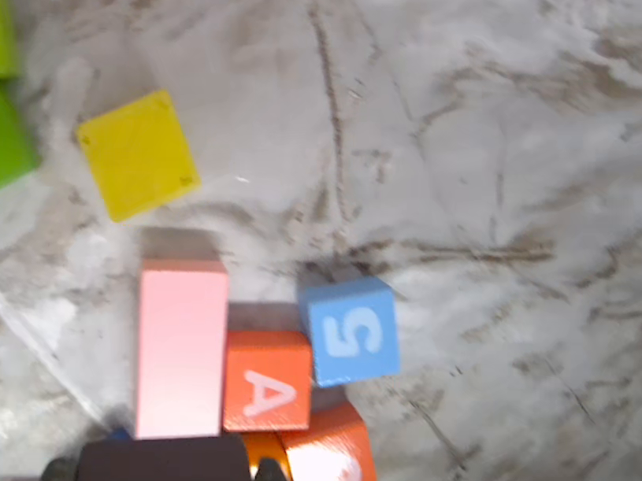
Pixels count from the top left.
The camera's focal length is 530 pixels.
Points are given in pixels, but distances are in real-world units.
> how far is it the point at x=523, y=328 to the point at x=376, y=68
I'd say 110 millimetres.
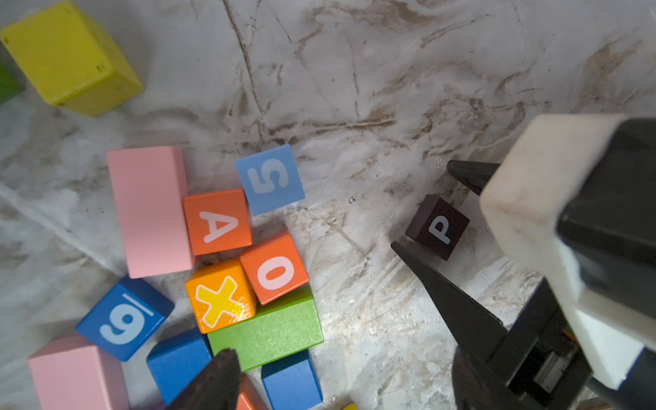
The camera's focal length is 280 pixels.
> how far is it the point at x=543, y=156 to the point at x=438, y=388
I'd say 201 millimetres.
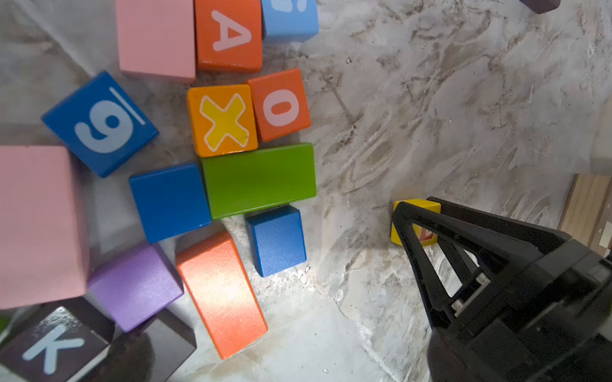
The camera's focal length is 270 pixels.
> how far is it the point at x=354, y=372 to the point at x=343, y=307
I'd say 58 millimetres.
